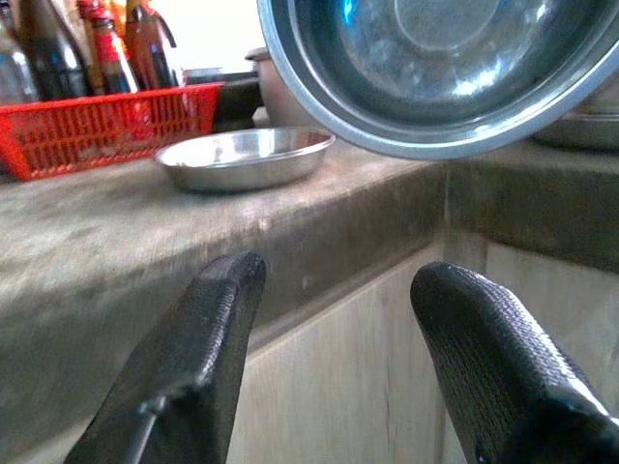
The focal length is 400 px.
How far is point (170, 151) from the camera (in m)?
0.399
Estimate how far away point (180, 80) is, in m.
0.577
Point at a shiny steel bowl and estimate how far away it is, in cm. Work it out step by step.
Position in the image: (282, 157)
Edges: (166, 169), (325, 151)
Apparent size = √((325 - 166)² + (169 - 151)²) = 160 px
Physical size ≈ 14.0 cm
Depth = focal length · physical size / apparent size = 400 · 14.0 / 160 = 35.0 cm
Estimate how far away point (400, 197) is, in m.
0.367
